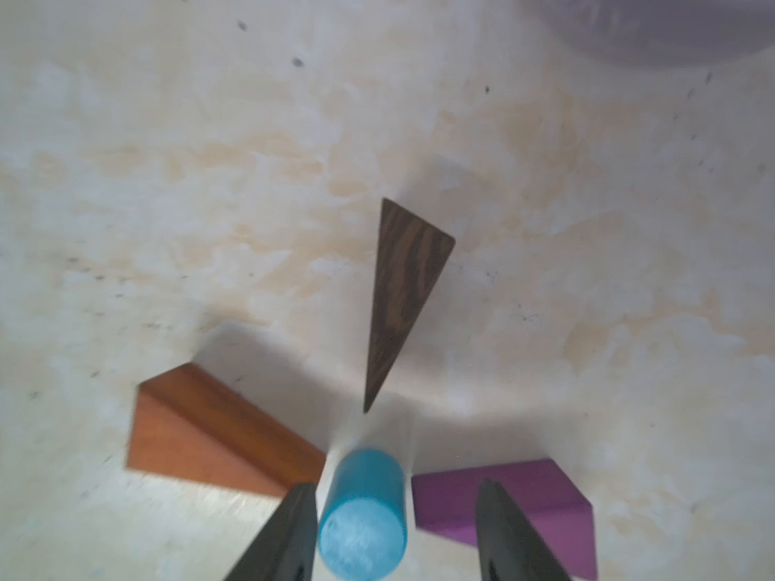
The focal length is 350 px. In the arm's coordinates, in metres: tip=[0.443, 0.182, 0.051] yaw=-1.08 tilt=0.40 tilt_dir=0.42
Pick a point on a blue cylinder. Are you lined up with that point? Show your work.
Blue cylinder: pixel (363, 515)
Going straight down, the gripper lands at: (398, 421)
Gap right in the image ≈ -0.011 m
Gap up in the image ≈ -0.014 m
Image right, in the arm's axes = (cos(yaw), sin(yaw)) = (cos(-1.08), sin(-1.08)) = (0.471, -0.882)
Image up, in the arm's axes = (-sin(yaw), cos(yaw)) = (0.882, 0.471)
Move = gap right × image right + gap up × image up = -0.011 × (0.471, -0.882) + (-0.014) × (0.882, 0.471) = (-0.018, 0.003) m
Target = tip + move = (0.443, 0.182) + (-0.018, 0.003) = (0.425, 0.185) m
Distance to move = √((-0.018)² + 0.003²) = 0.018 m
Lined up (within 0.02 m)? 0.018 < 0.02, so yes
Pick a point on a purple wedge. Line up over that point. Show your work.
Purple wedge: pixel (527, 498)
Going straight down, the gripper lands at: (398, 421)
Gap right in the image ≈ 0.045 m
Gap up in the image ≈ -0.020 m
Image right, in the arm's axes = (cos(yaw), sin(yaw)) = (cos(-1.08), sin(-1.08)) = (0.471, -0.882)
Image up, in the arm's axes = (-sin(yaw), cos(yaw)) = (0.882, 0.471)
Move = gap right × image right + gap up × image up = 0.045 × (0.471, -0.882) + (-0.020) × (0.882, 0.471) = (0.004, -0.049) m
Target = tip + move = (0.443, 0.182) + (0.004, -0.049) = (0.447, 0.133) m
Distance to move = √(0.004² + (-0.049)²) = 0.049 m
Lined up before moving (within 0.02 m)? 0.049 ≥ 0.02, so no
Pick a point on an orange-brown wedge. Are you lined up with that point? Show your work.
Orange-brown wedge: pixel (214, 439)
Going straight down, the gripper lands at: (398, 421)
Gap right in the image ≈ -0.060 m
Gap up in the image ≈ 0.005 m (measured in the arm's xy plane; from this camera angle, the point appears below the landing spot)
Image right, in the arm's axes = (cos(yaw), sin(yaw)) = (cos(-1.08), sin(-1.08)) = (0.471, -0.882)
Image up, in the arm's axes = (-sin(yaw), cos(yaw)) = (0.882, 0.471)
Move = gap right × image right + gap up × image up = -0.060 × (0.471, -0.882) + 0.005 × (0.882, 0.471) = (-0.024, 0.055) m
Target = tip + move = (0.443, 0.182) + (-0.024, 0.055) = (0.419, 0.237) m
Distance to move = √((-0.024)² + 0.055²) = 0.060 m
Lined up (within 0.02 m)? 0.060 ≥ 0.02, so no
